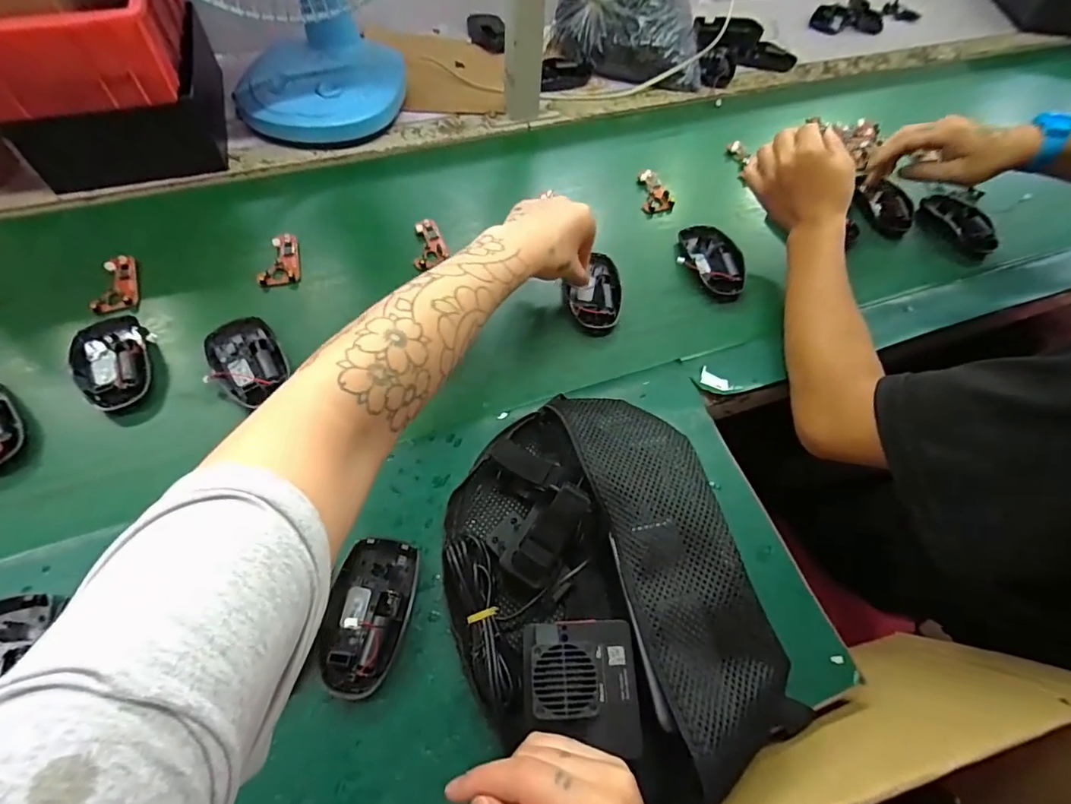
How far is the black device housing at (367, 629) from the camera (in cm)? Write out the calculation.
Endpoints: (389, 538), (343, 698)
True size ≈ 12.0 cm
Apparent size = sqrt((389 - 343)^2 + (698 - 538)^2) = 166 px
Focal length ≈ 510 px
Distance = focal length * true size / apparent size = 510 * 12.0 / 166 = 36.9 cm
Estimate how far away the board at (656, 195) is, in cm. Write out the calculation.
Endpoints: (649, 169), (659, 214)
True size ≈ 5.7 cm
Apparent size = sqrt((659 - 649)^2 + (214 - 169)^2) = 46 px
Distance = focal length * true size / apparent size = 510 * 5.7 / 46 = 63.2 cm
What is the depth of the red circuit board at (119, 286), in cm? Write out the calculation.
Endpoints: (115, 256), (115, 313)
True size ≈ 5.6 cm
Apparent size = 313 - 256 = 57 px
Distance = focal length * true size / apparent size = 510 * 5.6 / 57 = 50.1 cm
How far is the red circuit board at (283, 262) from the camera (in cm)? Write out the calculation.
Endpoints: (279, 234), (279, 286)
True size ≈ 5.5 cm
Apparent size = 286 - 234 = 52 px
Distance = focal length * true size / apparent size = 510 * 5.5 / 52 = 53.9 cm
